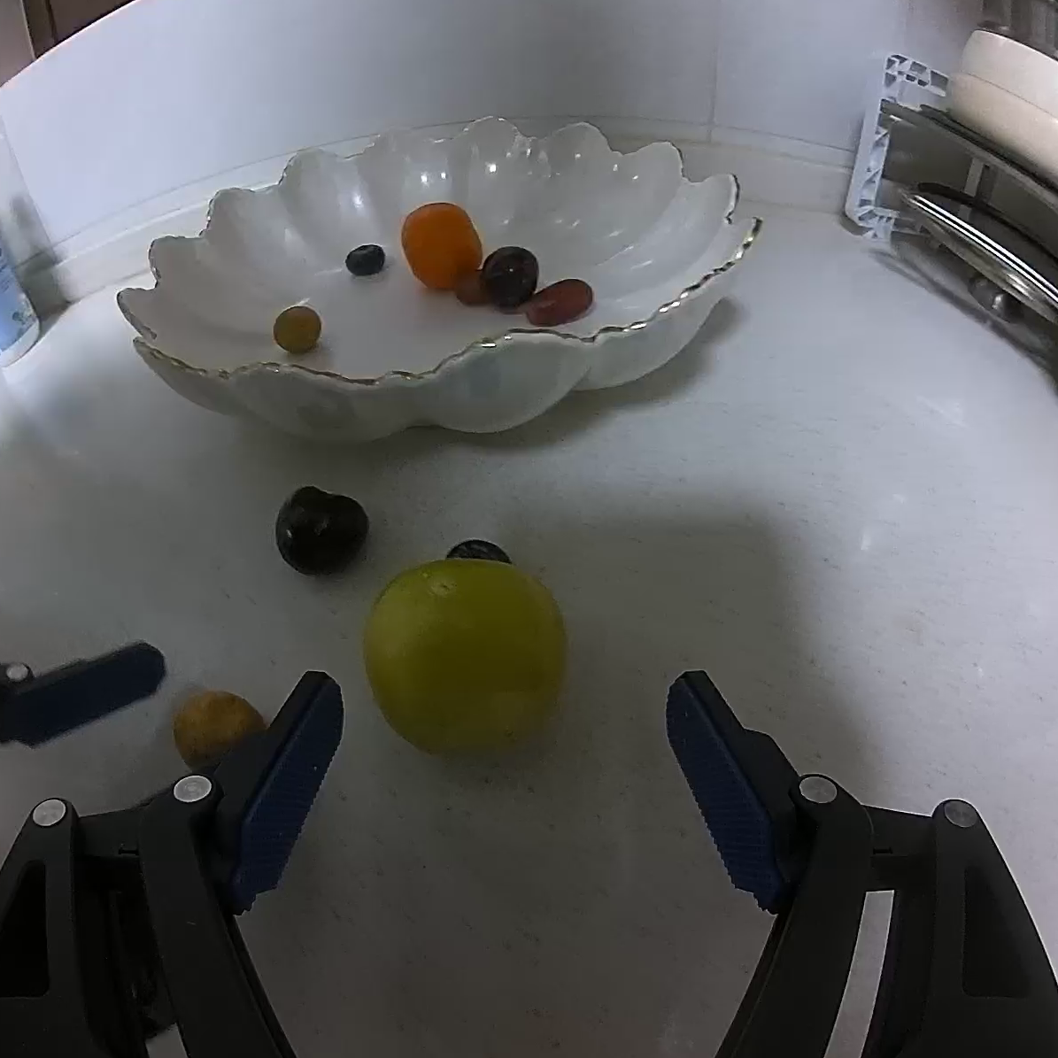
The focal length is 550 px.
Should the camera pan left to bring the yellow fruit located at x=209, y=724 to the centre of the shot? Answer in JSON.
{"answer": "yes"}
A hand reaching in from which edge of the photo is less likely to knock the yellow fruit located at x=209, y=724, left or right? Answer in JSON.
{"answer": "right"}
